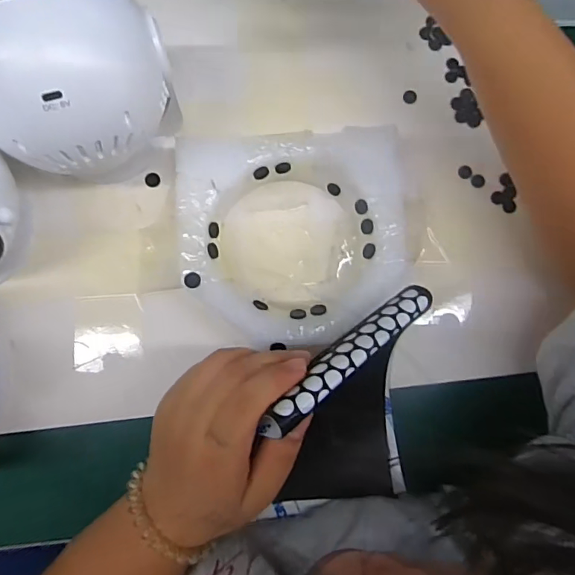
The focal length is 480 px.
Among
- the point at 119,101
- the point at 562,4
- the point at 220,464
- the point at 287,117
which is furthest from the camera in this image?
the point at 562,4

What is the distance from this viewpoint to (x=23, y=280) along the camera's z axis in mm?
321

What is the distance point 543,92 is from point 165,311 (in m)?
0.261

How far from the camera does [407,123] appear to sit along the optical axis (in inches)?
14.04

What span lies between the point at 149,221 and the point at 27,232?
0.082 metres

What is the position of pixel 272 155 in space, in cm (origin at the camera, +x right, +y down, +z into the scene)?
(-0.9, -8.4, 30.5)

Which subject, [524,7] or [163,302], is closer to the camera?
[524,7]

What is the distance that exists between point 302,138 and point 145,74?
10.3 cm

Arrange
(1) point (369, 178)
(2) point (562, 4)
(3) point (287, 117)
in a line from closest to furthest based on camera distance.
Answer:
(1) point (369, 178)
(3) point (287, 117)
(2) point (562, 4)

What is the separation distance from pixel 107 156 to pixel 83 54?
0.050 meters

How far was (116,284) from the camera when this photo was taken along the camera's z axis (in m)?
0.326

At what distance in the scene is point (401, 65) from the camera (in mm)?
357

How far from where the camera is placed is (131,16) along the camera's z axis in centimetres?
24.3

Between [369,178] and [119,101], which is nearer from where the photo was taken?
[119,101]

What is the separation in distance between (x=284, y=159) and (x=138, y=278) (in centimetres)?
12.6

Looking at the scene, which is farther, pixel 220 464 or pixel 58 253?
pixel 58 253

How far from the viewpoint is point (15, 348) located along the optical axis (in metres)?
0.318

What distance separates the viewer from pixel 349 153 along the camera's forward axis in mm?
311

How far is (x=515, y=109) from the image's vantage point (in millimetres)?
272

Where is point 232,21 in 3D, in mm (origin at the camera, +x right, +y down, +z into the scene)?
(-39, -190, 342)

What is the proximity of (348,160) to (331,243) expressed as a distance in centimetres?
6.0

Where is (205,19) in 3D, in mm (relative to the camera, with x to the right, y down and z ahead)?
(-58, -190, 339)

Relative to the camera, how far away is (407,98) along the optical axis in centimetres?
35.8
